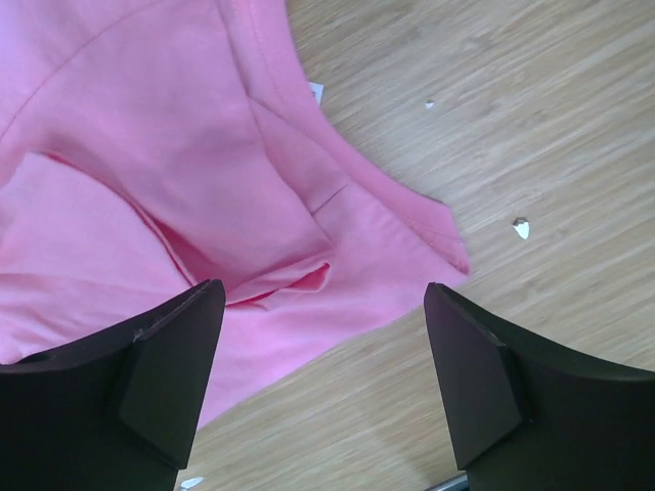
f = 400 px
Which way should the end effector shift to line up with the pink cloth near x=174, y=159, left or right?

left

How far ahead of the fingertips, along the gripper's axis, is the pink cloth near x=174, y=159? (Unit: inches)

~3.4 inches

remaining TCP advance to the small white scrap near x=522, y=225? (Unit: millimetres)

~76 millimetres

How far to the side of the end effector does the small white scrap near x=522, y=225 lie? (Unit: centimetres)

right 11.5 centimetres

